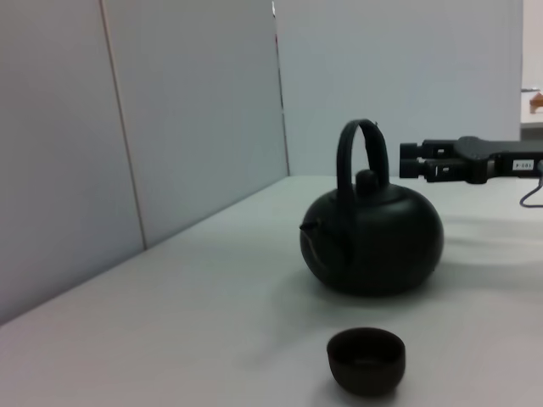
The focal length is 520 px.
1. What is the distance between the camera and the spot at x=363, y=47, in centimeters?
88
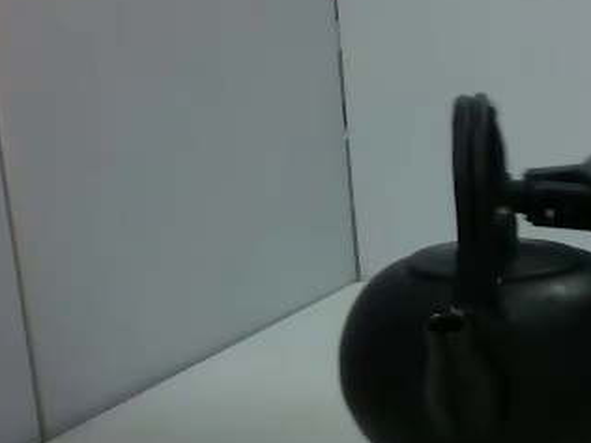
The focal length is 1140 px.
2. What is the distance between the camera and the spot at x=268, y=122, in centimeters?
89
